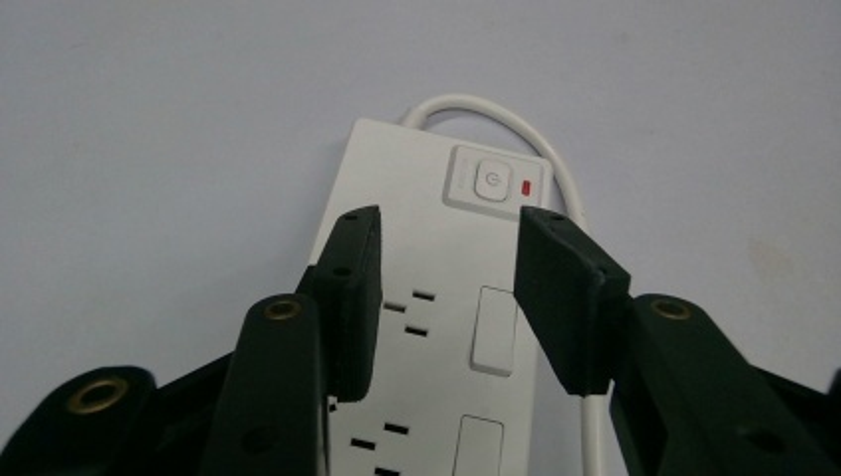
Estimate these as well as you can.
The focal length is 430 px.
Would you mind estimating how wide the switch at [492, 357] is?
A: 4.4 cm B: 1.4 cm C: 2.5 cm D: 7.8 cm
B

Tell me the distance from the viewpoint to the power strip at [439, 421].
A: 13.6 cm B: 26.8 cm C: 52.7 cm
A

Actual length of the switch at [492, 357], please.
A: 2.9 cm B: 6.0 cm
A

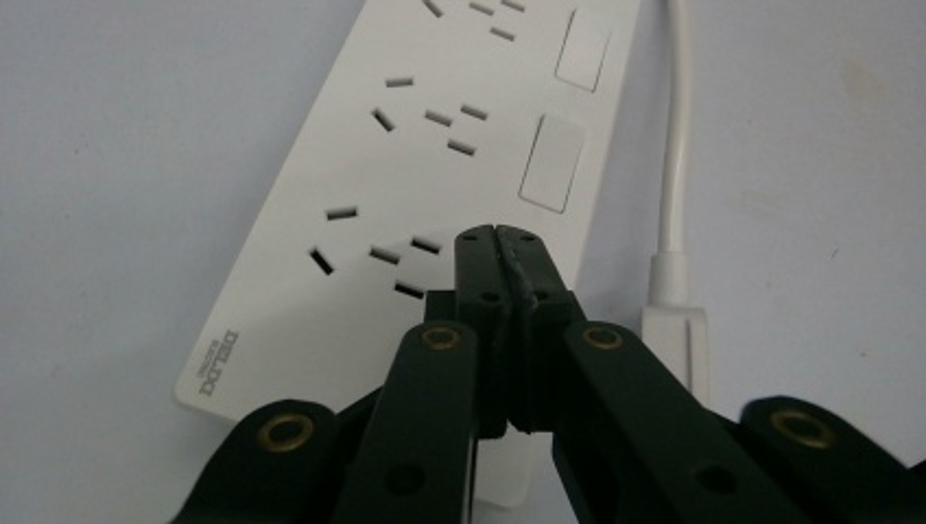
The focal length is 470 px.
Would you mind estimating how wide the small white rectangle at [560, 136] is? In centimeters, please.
1.2 cm

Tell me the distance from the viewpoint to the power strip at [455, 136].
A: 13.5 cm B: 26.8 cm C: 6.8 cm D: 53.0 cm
A

